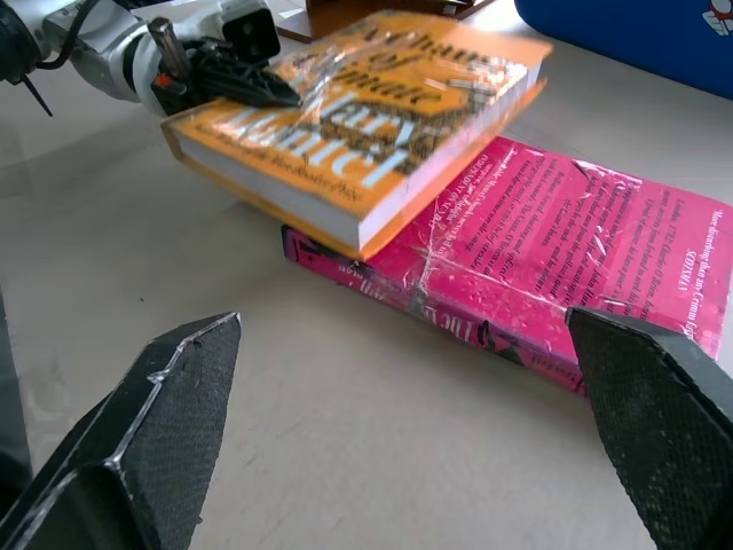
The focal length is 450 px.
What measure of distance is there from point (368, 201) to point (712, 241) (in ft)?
0.59

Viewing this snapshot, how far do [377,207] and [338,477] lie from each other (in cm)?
11.4

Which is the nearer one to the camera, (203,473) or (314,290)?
(203,473)

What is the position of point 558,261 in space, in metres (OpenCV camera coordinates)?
(0.100, -0.005, 0.226)

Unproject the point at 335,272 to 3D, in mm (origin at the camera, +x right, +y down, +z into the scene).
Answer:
(-14, 0, 251)

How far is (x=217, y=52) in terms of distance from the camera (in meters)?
0.27

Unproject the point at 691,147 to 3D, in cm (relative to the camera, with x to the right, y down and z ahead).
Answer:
(23.2, -8.8, 31.0)

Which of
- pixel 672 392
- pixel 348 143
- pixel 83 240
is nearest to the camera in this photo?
pixel 672 392

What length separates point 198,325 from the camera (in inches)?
3.40

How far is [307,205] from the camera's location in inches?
8.06

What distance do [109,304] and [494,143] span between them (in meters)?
0.25

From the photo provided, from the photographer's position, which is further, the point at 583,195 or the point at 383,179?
the point at 583,195

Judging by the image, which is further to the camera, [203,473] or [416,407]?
[416,407]

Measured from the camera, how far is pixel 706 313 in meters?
0.20

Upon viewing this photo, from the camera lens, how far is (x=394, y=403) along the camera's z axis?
0.677ft

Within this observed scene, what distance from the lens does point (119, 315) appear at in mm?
249

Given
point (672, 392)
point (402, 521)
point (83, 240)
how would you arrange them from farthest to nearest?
1. point (83, 240)
2. point (402, 521)
3. point (672, 392)

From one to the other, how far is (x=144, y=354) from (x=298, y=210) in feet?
0.47

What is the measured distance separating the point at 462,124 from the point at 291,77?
11.4cm

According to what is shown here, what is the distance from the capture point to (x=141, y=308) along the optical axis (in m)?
0.25

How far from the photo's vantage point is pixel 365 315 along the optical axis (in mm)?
240

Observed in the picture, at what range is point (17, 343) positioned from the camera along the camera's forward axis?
0.24m
